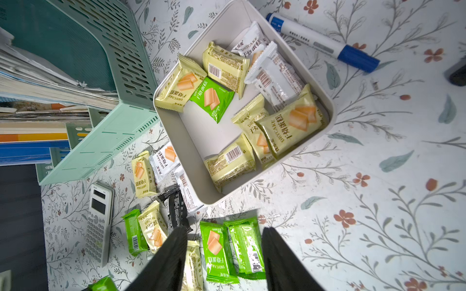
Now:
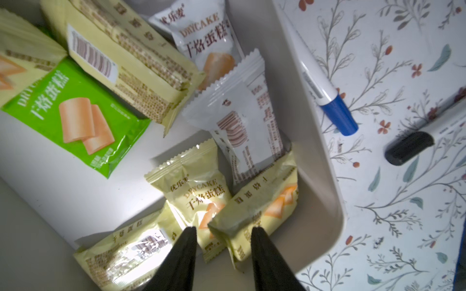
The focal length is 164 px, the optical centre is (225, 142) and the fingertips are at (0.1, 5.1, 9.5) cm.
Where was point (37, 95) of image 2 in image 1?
[198, 90]
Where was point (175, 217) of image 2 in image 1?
[245, 142]
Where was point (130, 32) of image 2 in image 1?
[224, 55]
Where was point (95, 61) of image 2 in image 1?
[215, 72]
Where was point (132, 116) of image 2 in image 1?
[226, 90]
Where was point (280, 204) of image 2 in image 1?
[304, 121]
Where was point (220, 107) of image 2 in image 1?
[257, 71]
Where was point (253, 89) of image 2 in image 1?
[271, 57]
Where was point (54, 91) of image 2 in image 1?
[203, 87]
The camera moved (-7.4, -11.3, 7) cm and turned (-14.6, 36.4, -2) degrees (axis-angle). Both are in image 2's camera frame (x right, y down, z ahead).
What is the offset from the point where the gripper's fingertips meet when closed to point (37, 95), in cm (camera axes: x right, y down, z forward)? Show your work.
In image 1: (198, 90)
Lens distortion: small, but non-square pixels can throw off triangulation
Depth by eye ≈ 9.2 cm
Right of the camera ≈ -10.7 cm
Down from the camera ≈ -2.4 cm
Offset = (right, down, depth) - fingertips = (-10.7, -2.4, 9.2) - (0.1, 5.1, 9.5) = (-10.8, -7.5, -0.3) cm
Would closing now pinch that exact spot? no
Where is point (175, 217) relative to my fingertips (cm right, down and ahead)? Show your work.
In image 1: (245, 142)
Lens distortion: small
Without the rotation = (245, 142) rotated by (14.6, -36.4, 2) degrees = (131, 93)
Shift in y = 93 - 217 = -124 px
Pixels from centre = 93 - 142 = -49 px
Depth = (focal length * move down - pixels from centre * move ahead) / shift = (164 * (-11.3) - (-49) * 7) / (-124) = (-1853.2 - (-343)) / (-124) = -1510.2 / (-124) = 12.2 cm
Right of the camera ≈ -3.8 cm
Down from the camera ≈ 5.2 cm
Offset = (right, down, depth) - fingertips = (-3.8, 5.2, 12.2) - (0.1, 5.1, 9.5) = (-3.9, 0.1, 2.7) cm
Would closing now pinch that exact spot? no
